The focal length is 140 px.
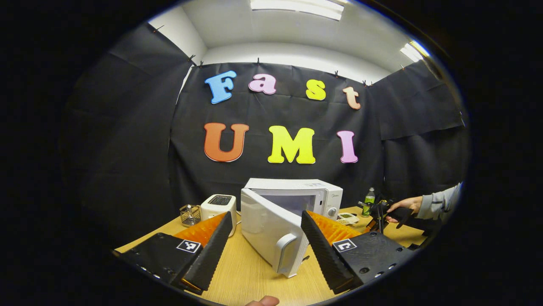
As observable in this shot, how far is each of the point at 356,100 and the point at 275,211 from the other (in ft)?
4.68

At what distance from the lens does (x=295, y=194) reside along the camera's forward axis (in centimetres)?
48.7

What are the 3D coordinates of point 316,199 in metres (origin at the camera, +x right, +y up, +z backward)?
(0.188, -0.199, -0.496)

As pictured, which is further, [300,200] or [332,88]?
[332,88]

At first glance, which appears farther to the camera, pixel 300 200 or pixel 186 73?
pixel 186 73

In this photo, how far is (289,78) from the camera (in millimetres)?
1022

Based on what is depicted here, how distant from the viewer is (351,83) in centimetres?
109.1

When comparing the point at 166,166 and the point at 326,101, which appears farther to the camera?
the point at 326,101

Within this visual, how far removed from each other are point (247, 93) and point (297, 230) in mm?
1063

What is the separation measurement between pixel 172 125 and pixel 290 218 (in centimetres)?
101.6

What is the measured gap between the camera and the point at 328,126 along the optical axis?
1.00 m

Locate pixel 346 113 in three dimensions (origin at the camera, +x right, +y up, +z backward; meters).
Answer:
(0.691, 0.430, -1.025)

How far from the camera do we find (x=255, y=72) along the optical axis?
3.245ft

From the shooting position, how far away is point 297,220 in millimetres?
231

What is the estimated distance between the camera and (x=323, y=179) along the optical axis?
3.058 ft

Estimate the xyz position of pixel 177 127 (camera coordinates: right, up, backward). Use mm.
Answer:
(-676, 238, -808)

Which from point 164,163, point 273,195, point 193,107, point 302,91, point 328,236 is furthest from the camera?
point 302,91

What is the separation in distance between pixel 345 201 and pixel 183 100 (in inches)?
63.71

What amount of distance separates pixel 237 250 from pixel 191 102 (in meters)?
1.11

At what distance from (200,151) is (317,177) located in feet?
2.84

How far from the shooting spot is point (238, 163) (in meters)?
0.90

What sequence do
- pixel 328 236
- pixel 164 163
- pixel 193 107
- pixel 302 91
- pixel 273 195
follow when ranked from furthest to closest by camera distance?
pixel 302 91, pixel 193 107, pixel 164 163, pixel 273 195, pixel 328 236

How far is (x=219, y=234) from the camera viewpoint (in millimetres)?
94
